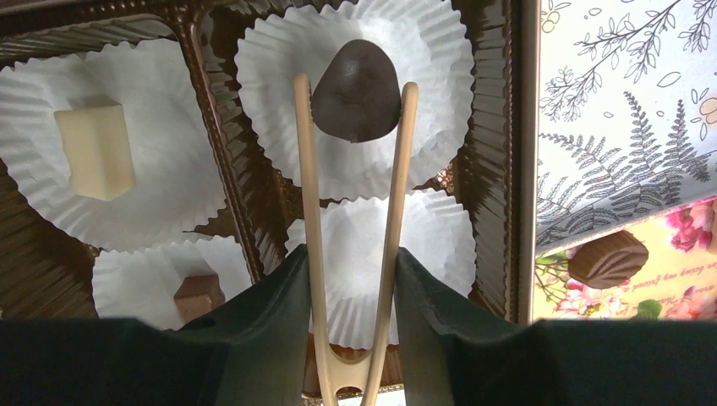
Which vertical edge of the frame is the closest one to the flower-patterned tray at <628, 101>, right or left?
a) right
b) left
a

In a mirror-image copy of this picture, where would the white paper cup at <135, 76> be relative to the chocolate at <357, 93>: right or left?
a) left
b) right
b

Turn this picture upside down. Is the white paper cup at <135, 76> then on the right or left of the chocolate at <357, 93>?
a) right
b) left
a

